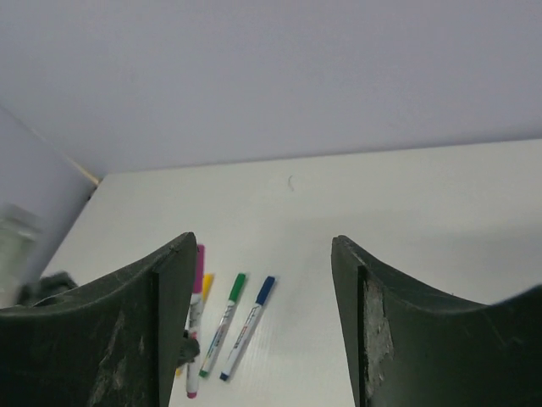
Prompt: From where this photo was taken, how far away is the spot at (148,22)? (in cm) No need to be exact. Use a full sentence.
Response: The spot at (148,22) lies at roughly 44 cm from the camera.

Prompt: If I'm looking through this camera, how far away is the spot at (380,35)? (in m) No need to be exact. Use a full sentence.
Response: The camera sees the spot at (380,35) at a depth of 0.40 m.

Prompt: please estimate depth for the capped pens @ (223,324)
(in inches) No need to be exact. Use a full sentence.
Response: The distance from the camera to the capped pens @ (223,324) is 18 in.

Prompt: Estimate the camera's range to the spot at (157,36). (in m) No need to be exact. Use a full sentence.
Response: Seen from the camera, the spot at (157,36) lies at a depth of 0.46 m.

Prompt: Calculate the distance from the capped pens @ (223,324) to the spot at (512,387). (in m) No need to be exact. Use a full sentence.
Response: The segment joining the capped pens @ (223,324) and the spot at (512,387) has a length of 0.44 m.

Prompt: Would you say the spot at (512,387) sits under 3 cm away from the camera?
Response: No.

